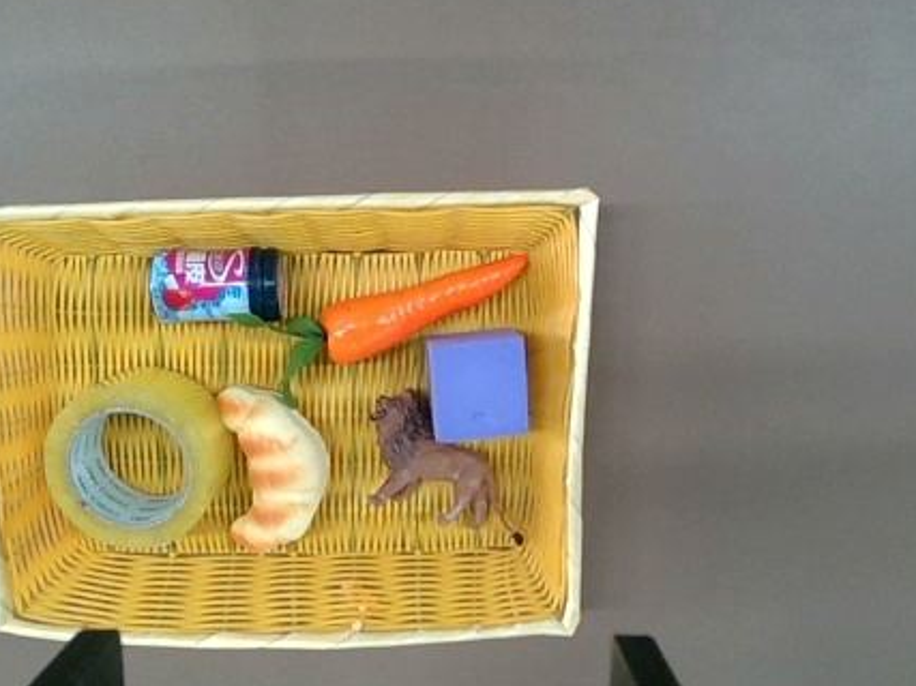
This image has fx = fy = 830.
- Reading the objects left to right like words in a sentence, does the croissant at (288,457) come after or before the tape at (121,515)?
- after
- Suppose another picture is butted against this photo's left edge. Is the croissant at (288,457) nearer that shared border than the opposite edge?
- yes
